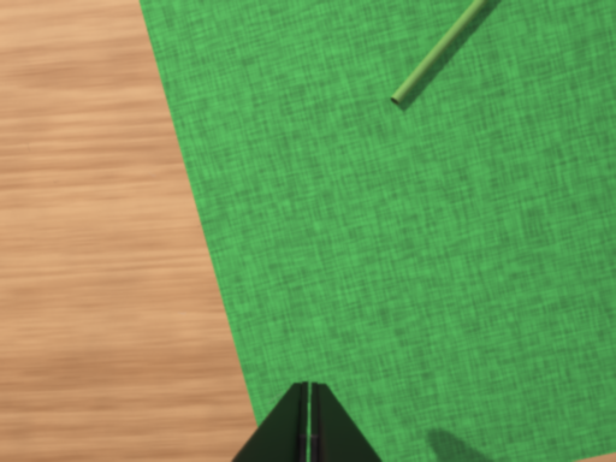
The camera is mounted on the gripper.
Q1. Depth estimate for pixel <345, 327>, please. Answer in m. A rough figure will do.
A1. 0.20 meters

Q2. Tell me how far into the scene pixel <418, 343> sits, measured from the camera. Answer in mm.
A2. 195 millimeters

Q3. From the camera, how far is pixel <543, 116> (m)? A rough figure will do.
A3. 0.18 meters

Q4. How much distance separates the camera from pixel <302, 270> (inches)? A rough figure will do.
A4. 8 inches

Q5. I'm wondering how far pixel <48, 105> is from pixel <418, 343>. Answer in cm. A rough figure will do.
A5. 28 centimeters

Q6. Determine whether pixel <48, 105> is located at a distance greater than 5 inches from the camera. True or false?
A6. true

